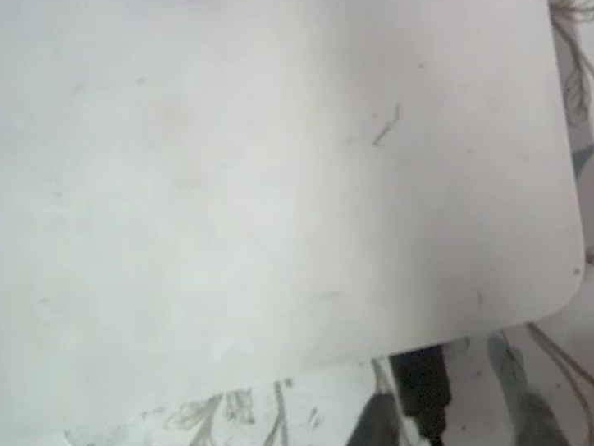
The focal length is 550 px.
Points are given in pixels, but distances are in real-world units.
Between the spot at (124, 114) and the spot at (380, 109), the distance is 42 mm.
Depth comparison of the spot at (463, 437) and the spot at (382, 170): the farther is the spot at (463, 437).
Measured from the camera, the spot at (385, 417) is 92 mm away.
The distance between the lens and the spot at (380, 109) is 94 mm.
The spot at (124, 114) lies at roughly 101 mm from the camera.
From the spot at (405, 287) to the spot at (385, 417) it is 20 mm.
